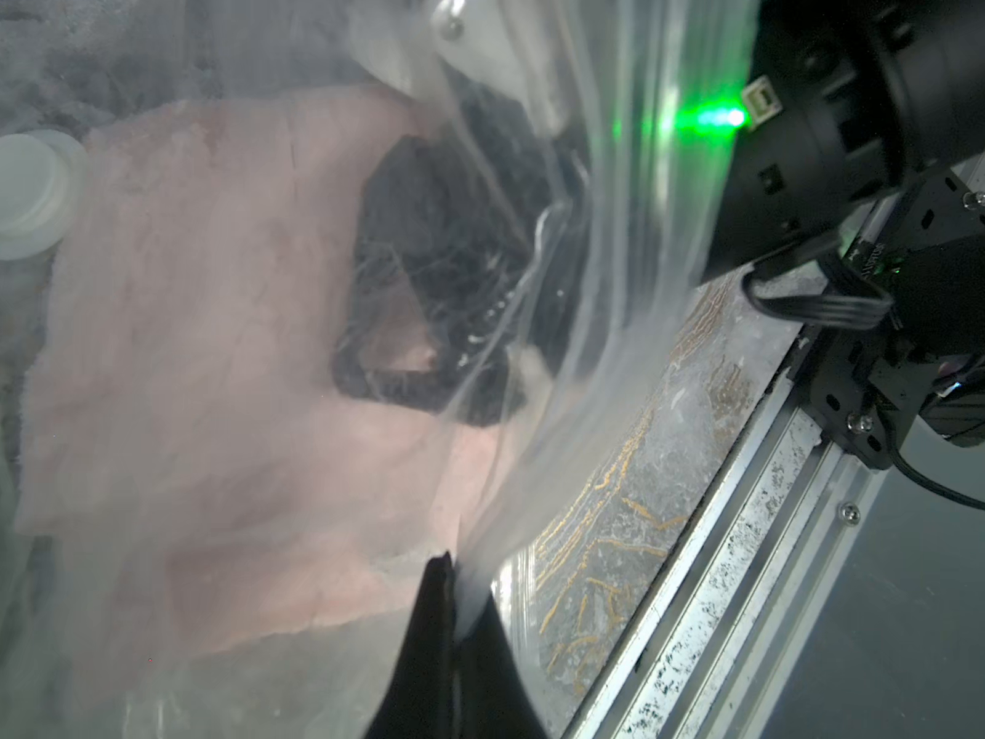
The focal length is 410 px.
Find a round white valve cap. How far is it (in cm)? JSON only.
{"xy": [18, 186], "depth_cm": 17.9}
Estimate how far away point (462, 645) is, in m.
0.070
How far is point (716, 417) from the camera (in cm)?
23.8
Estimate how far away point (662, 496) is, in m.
0.227
